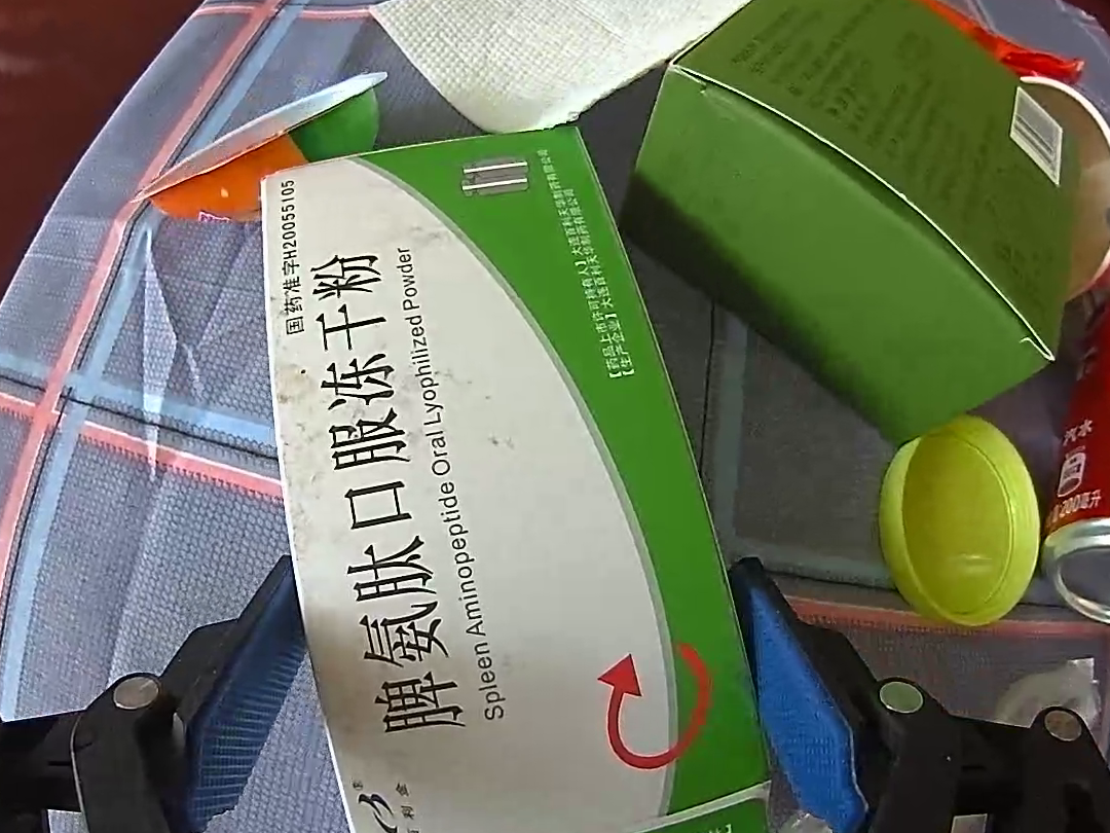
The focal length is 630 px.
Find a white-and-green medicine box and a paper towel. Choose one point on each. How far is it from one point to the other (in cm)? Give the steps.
White-and-green medicine box: pixel (491, 478), depth ≈ 10.0 cm
Paper towel: pixel (564, 24), depth ≈ 18.9 cm
Difference in the image plane ≈ 14.5 cm
Depth difference = 18.9 - 10.0 = 8.9 cm
Straight-line distance = √(difference in the image plane² + depth difference²) = √(14.5² + 8.9²) = 17.0 cm
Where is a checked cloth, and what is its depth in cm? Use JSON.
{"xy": [121, 478], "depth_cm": 13.1}
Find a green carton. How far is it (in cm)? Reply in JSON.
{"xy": [831, 200], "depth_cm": 10.6}
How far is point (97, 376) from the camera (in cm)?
14.0
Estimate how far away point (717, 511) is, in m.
0.14
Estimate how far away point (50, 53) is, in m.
0.22
